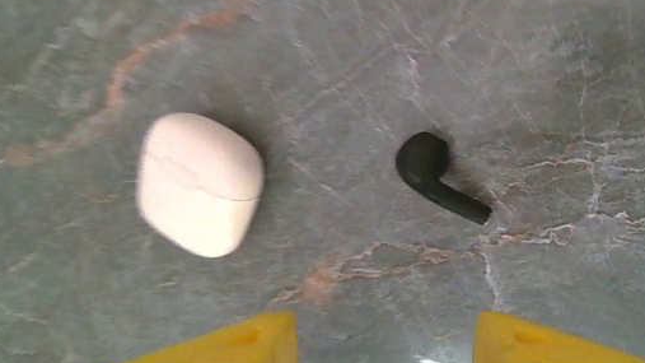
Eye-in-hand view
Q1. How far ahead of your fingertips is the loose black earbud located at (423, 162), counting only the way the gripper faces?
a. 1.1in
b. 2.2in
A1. b.

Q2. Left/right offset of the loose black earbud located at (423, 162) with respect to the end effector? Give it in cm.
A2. 1.1cm to the right.

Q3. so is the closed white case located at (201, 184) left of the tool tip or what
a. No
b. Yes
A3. b.

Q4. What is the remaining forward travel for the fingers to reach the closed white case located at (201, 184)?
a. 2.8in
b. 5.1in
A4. a.

